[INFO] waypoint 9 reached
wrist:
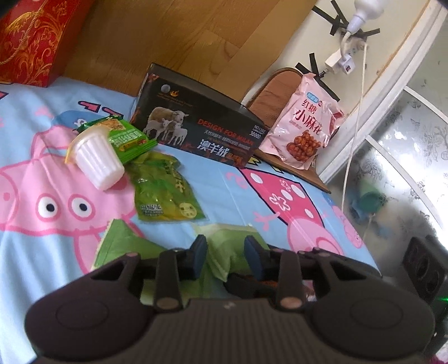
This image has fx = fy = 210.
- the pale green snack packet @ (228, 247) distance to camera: 16 centimetres
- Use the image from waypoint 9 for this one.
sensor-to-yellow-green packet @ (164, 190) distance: 19 centimetres
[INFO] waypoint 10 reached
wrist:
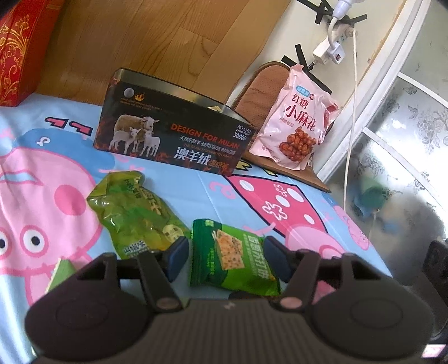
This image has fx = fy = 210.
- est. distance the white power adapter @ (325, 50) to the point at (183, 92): 38 centimetres
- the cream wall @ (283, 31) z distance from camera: 37 centimetres
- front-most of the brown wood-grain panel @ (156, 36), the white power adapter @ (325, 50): The brown wood-grain panel
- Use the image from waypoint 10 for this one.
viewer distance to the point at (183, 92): 31 centimetres
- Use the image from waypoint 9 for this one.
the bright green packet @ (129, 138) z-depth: 20 centimetres
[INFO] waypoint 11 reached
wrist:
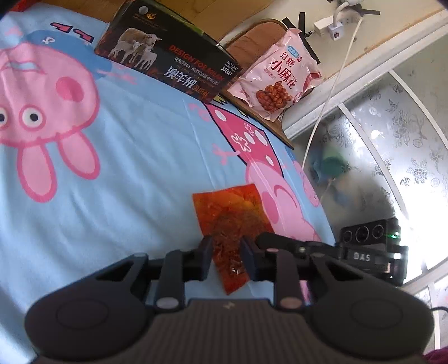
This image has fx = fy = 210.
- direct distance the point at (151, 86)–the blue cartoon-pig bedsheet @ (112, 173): 15 centimetres
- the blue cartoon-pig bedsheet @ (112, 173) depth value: 13 centimetres
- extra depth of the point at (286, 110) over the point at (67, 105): 62 centimetres
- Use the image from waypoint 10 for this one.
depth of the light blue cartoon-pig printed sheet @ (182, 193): 22 centimetres
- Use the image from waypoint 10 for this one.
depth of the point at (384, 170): 54 centimetres
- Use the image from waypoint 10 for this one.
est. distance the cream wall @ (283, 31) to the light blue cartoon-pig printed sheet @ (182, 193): 44 centimetres
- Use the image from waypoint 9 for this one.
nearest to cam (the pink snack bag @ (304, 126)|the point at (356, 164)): The pink snack bag @ (304, 126)
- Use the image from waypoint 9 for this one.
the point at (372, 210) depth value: 60 centimetres
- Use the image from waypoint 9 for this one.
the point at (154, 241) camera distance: 16 centimetres
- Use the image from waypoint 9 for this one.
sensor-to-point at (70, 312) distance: 4 centimetres
